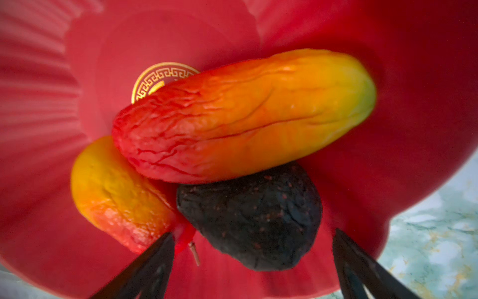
- If this photo were flipped upside down, would the yellow-orange-red mango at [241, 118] appear below the dark fruit at [256, 215]?
- Yes
- Scrolling through this picture from its lower end, which of the dark fruit at [256, 215] or the yellow-orange-red mango do you come across first?
- The dark fruit
